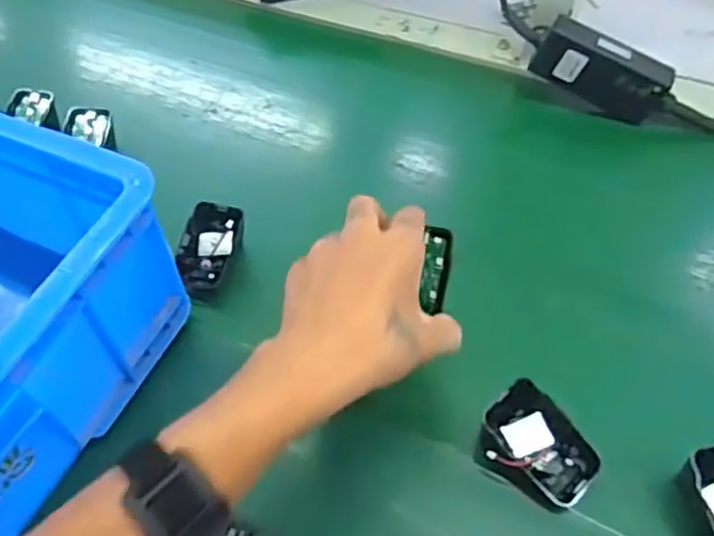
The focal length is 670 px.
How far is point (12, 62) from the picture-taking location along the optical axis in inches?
70.70

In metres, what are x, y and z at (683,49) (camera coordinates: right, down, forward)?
(0.331, -0.227, 0.719)

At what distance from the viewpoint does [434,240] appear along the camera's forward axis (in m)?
0.44

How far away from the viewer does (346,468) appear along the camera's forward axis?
473mm

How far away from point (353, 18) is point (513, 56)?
187 mm

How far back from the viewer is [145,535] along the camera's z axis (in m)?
0.28

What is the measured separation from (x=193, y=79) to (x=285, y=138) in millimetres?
141

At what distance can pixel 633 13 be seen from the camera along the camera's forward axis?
2.494 feet

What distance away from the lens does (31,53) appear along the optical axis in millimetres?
1823

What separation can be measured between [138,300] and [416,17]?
0.49m

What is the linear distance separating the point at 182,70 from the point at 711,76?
54.1 centimetres

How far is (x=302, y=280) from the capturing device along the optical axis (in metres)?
0.37

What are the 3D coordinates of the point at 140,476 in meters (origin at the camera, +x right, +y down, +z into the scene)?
(-0.095, 0.089, 0.287)

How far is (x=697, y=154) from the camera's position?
0.65 meters

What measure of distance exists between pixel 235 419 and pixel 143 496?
0.165 ft

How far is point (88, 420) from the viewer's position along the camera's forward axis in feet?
1.40

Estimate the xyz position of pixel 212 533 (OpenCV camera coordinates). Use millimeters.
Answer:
(-66, 117, 301)
